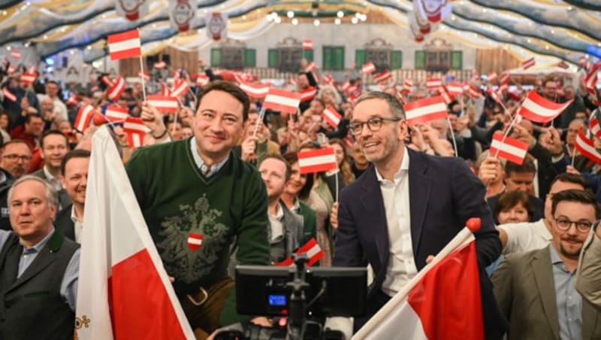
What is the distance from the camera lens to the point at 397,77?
4822cm

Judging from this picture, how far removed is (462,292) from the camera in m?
4.31

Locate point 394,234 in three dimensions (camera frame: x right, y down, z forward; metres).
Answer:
(0.44, 0.30, 4.55)

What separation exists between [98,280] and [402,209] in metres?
1.44

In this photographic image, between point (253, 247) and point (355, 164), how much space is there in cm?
512

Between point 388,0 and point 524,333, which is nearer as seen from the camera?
point 524,333

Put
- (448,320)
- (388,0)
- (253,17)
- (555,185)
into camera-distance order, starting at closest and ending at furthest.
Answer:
(448,320) → (555,185) → (388,0) → (253,17)

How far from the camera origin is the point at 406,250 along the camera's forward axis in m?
4.50

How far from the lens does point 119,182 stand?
4.46 metres

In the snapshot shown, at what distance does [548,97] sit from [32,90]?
31.9 feet

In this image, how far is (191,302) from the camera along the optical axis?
185 inches

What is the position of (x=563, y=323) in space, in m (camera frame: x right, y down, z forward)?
(1.29, 0.75, 4.74)

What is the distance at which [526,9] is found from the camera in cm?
2972

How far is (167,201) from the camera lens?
14.9 feet

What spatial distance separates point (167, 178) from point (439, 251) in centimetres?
131

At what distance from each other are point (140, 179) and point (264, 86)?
26.0 feet

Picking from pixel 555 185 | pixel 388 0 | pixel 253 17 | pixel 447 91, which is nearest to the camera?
pixel 555 185

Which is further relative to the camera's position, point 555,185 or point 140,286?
point 555,185

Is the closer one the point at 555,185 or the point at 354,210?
the point at 354,210

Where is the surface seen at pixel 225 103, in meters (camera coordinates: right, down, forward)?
(-0.35, -0.31, 4.55)

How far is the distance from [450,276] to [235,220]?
1.07 meters

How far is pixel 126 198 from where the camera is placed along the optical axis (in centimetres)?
443

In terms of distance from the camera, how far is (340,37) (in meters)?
50.8
